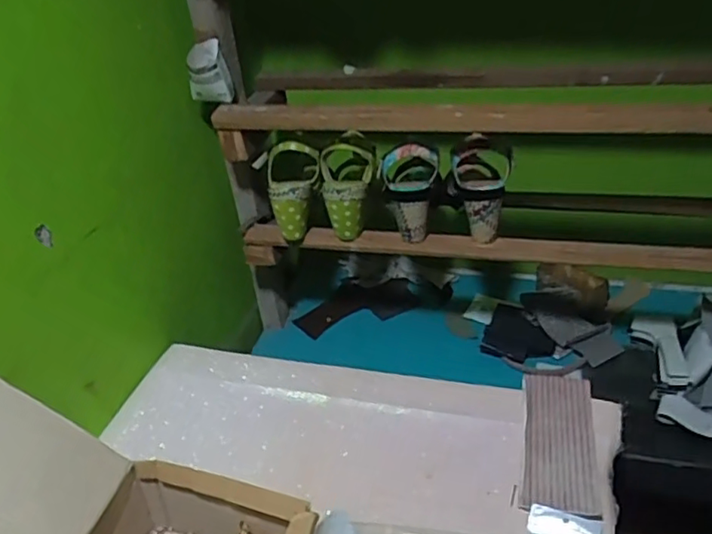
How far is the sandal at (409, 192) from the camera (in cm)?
85.9
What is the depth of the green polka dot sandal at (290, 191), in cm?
89.8
